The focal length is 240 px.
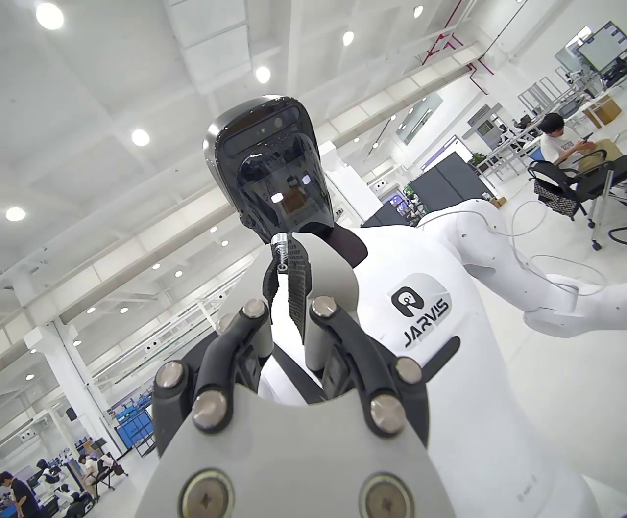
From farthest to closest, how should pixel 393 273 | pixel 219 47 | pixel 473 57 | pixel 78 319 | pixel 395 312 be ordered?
pixel 78 319, pixel 473 57, pixel 219 47, pixel 393 273, pixel 395 312

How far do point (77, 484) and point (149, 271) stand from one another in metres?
3.809

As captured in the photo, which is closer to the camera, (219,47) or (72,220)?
(219,47)

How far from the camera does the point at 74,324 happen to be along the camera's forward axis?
4588 millimetres

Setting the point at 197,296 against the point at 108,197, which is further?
the point at 197,296

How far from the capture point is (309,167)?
331 millimetres

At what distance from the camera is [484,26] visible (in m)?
3.405

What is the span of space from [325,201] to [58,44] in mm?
3210

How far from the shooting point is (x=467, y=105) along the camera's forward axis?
421.0 centimetres

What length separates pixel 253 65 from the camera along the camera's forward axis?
3045 mm

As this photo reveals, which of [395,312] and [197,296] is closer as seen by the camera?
[395,312]

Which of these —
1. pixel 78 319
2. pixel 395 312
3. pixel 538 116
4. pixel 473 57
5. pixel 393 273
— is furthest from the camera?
pixel 78 319

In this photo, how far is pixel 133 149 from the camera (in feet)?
10.299

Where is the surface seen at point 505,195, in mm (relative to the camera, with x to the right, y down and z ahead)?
(2992, -821, 3176)

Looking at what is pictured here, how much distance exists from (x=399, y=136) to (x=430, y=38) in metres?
2.153

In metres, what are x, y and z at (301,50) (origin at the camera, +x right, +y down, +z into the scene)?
(0.028, -2.832, 3.162)

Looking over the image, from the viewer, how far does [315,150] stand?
0.339 m

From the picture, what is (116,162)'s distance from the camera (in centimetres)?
314.9

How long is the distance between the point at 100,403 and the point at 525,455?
246.23 inches

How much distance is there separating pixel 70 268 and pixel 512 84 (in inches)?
328.80

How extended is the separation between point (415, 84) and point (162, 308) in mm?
7438

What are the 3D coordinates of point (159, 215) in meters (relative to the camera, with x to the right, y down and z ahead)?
(-2.528, -0.656, 4.225)

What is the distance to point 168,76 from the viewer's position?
263.6 centimetres
